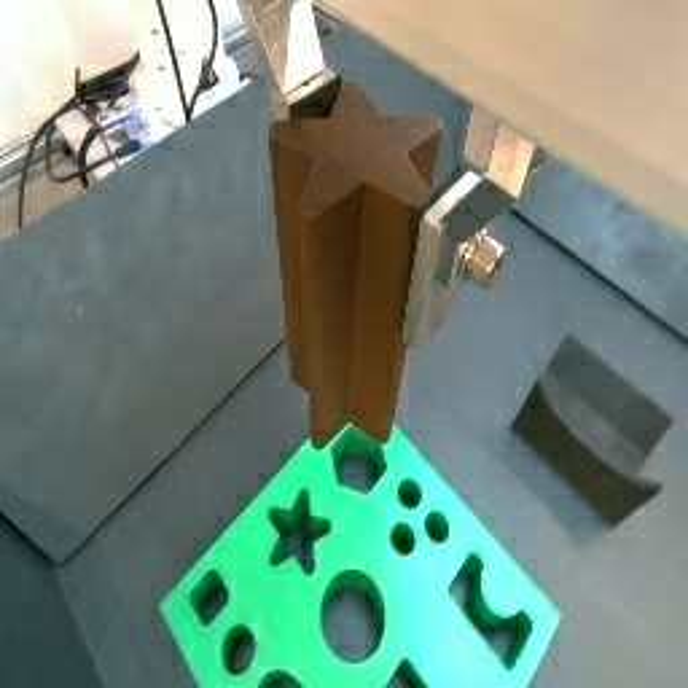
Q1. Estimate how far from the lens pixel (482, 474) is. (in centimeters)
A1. 44.3 cm

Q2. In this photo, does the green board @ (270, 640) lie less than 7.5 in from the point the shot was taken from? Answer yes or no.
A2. no

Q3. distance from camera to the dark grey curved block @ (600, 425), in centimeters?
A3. 45.4 cm

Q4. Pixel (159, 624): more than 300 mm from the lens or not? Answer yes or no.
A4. yes

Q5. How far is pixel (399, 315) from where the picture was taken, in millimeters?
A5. 129 mm

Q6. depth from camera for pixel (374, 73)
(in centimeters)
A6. 55.5 cm

